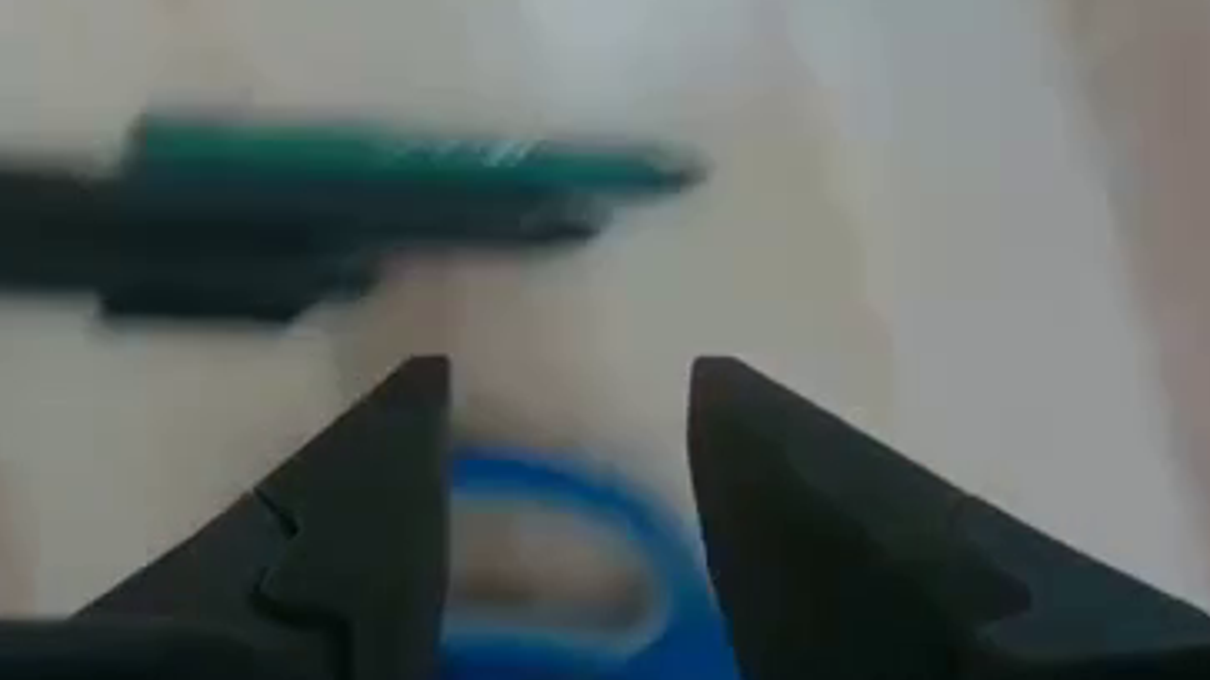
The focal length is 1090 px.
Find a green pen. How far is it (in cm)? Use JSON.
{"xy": [205, 145], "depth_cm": 16.7}
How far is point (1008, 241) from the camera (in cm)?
17.7
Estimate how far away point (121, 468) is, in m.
0.167
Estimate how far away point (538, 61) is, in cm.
17.1
